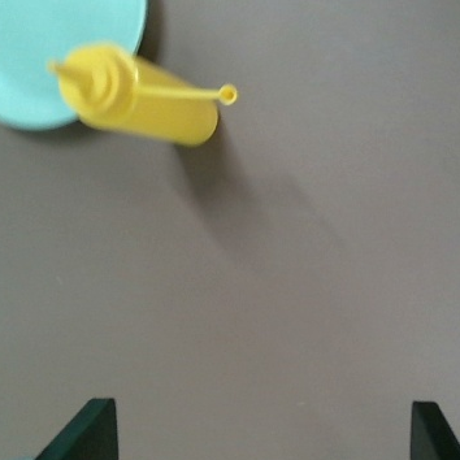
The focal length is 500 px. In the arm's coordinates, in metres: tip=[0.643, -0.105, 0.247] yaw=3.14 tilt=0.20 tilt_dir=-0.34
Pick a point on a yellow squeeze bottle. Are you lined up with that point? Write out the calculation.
Yellow squeeze bottle: at (115, 90)
Where the gripper would land: (343, 288)
Error right in the picture: about -0.112 m
Error up in the picture: about 0.133 m
Picture right, in the arm's axes = (cos(yaw), sin(yaw)) = (cos(3.14), sin(3.14)) = (-1.000, 0.002)
Picture up, in the arm's axes = (-sin(yaw), cos(yaw)) = (-0.002, -1.000)
Move = error right * picture right + error up * picture up = -0.112 * (-1.000, 0.002) + 0.133 * (-0.002, -1.000) = (0.112, -0.133) m
New position = tip + move = (0.643, -0.105) + (0.112, -0.133) = (0.755, -0.238) m
Length of the move = sqrt(0.112^2 + (-0.133)^2) = 0.174 m
Lined up (within 0.02 m)? 0.174 >= 0.02, so no
